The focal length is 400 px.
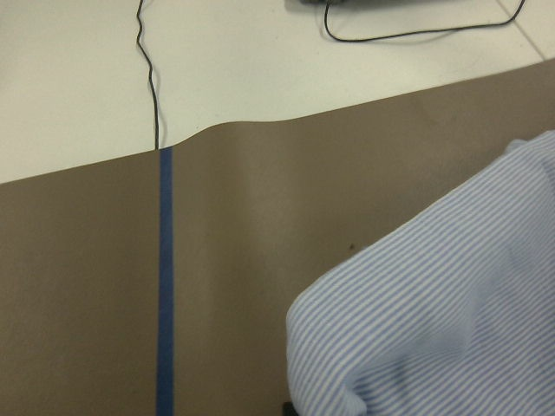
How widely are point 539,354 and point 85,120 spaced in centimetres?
52.2

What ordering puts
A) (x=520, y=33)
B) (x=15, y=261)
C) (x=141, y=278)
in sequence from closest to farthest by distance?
(x=141, y=278) → (x=15, y=261) → (x=520, y=33)

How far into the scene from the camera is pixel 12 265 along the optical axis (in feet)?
0.927

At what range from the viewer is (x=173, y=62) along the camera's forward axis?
0.549m

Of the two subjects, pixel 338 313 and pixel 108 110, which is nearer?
pixel 338 313

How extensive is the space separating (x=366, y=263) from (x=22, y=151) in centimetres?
48.3

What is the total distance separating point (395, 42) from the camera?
0.508 metres

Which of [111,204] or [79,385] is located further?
[111,204]

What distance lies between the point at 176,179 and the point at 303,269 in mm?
121

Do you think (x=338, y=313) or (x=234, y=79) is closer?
(x=338, y=313)

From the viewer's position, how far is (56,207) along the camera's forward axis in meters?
0.304

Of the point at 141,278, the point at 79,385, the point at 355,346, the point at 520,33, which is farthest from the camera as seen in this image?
the point at 520,33

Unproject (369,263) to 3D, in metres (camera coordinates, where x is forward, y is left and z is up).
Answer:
(0.186, -0.042, -0.024)

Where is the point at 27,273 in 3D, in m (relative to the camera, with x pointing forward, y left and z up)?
(0.277, 0.173, -0.044)

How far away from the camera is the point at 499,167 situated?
224 mm

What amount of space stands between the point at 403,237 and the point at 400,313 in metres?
0.040

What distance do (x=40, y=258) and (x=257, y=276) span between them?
0.157 metres

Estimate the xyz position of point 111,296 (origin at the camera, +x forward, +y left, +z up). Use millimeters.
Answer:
(260, 107, -56)

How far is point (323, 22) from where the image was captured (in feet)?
1.799

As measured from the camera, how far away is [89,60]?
1.895 feet

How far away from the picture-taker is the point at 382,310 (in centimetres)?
17.2

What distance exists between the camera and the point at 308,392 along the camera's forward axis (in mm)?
158

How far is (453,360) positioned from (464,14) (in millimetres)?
484
